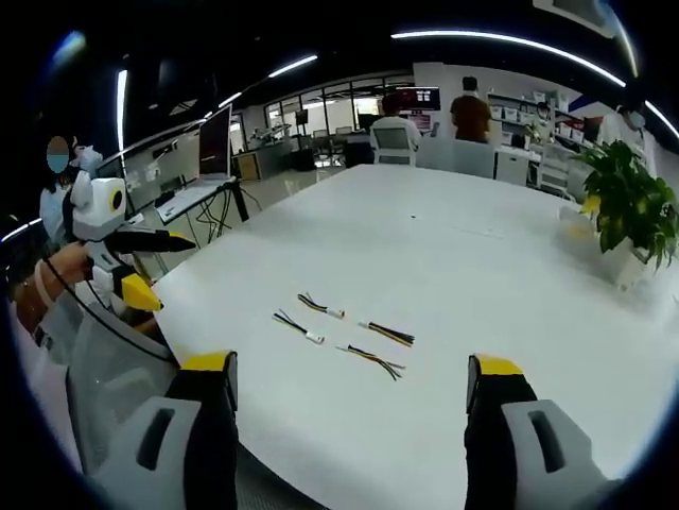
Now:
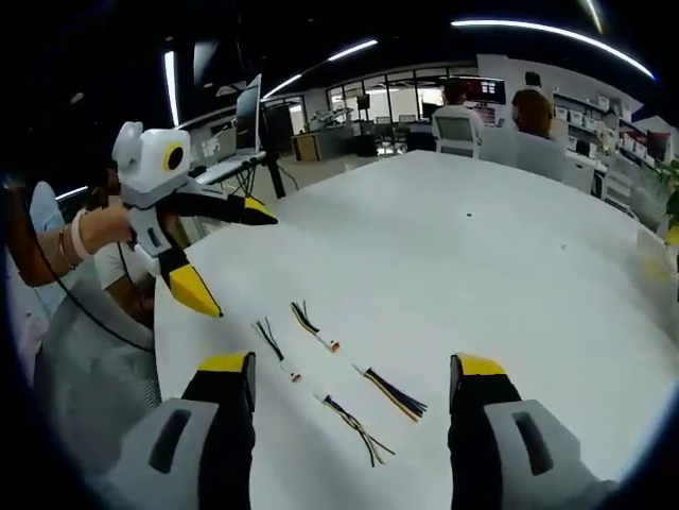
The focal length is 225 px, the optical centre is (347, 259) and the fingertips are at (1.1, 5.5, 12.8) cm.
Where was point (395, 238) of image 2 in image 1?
[361, 240]
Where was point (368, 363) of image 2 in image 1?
[368, 319]
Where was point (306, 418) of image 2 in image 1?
[337, 364]
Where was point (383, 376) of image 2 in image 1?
[380, 324]
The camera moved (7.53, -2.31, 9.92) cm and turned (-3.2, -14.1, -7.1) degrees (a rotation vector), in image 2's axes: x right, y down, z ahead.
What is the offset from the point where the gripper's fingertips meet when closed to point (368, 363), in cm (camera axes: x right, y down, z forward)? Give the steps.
Match in image 1: (368, 319)
Lens distortion: small
Corrected for the turn = (368, 319) rotated by (3.2, 14.1, 7.1) degrees = (418, 314)
Disparity in x = 418 - 368 = 50 px
Pixels from centre = 418 - 347 = 71 px
Depth = (focal length * move right - pixels from centre * move ahead) / disparity = (225 * 7.53 - 71 * 9.92) / 50 = (1694.25 - 704.32) / 50 = 989.93 / 50 = 19.8 cm
Right of the camera ~ 2.0 cm
Down from the camera ~ 10.0 cm
Offset = (right, down, depth) - fingertips = (2.0, 10.0, 19.8) - (1.1, 5.5, 12.8) = (0.9, 4.5, 7.0) cm
Between the fingers? no
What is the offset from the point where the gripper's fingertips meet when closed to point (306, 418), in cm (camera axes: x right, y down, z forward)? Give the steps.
Match in image 1: (337, 364)
Lens distortion: too large to triangulate
Depth by eye ~ 16.0 cm
Right of the camera ~ -3.6 cm
Down from the camera ~ 14.0 cm
Offset = (right, down, depth) - fingertips = (-3.6, 14.0, 16.0) - (1.1, 5.5, 12.8) = (-4.7, 8.5, 3.2) cm
Between the fingers? no
